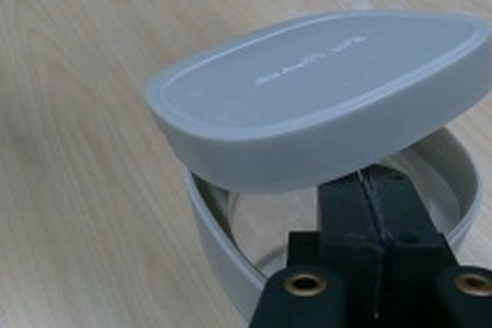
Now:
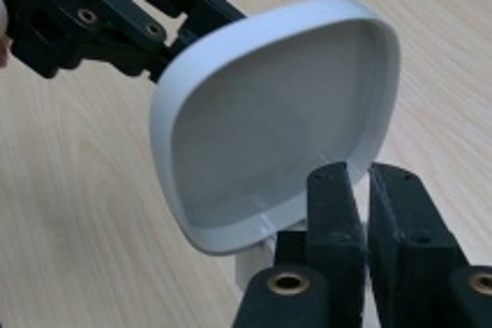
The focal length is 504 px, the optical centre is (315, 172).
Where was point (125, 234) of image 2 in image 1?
[96, 146]
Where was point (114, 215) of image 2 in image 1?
[84, 130]
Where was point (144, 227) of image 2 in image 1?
[115, 139]
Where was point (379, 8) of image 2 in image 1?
out of view
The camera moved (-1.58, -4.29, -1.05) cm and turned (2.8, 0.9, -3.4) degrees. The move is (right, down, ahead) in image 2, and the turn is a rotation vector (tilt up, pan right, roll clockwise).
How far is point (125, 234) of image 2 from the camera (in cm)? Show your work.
In image 1: (96, 146)
Lens distortion: small
With the camera's turn undone = (96, 146) rotated by (-2.8, -0.9, 3.4) degrees = (88, 157)
Disparity in y = 157 - 234 = -77 px
Pixels from centre = 157 - 172 = -15 px
Depth = (focal length × move down - pixels from centre × move ahead) / disparity = (504 × (-4.29) - (-15) × (-1.05)) / (-77) = (-2162.16 - 15.75) / (-77) = -2177.91 / (-77) = 28.3 cm
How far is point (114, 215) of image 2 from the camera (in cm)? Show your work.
In image 1: (84, 130)
Lens distortion: small
With the camera's turn undone = (84, 130) rotated by (-2.8, -0.9, 3.4) degrees = (77, 141)
Disparity in y = 141 - 215 = -74 px
Pixels from centre = 141 - 172 = -31 px
Depth = (focal length × move down - pixels from centre × move ahead) / disparity = (504 × (-4.29) - (-31) × (-1.05)) / (-74) = (-2162.16 - 32.55) / (-74) = -2194.71 / (-74) = 29.7 cm
